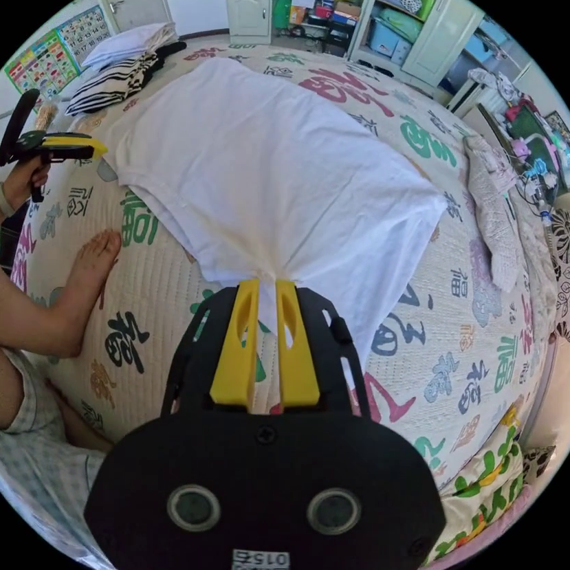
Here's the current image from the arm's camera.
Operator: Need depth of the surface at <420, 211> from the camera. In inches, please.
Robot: Close to 8.9 inches.
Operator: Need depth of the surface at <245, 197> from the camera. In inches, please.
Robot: Close to 8.1 inches.
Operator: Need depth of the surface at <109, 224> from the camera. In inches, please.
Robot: Close to 7.8 inches.
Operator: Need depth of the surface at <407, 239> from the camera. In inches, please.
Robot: Close to 8.9 inches.
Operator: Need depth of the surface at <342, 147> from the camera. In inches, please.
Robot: Close to 9.1 inches.
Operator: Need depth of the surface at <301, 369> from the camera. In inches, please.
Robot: Close to 2.7 inches.
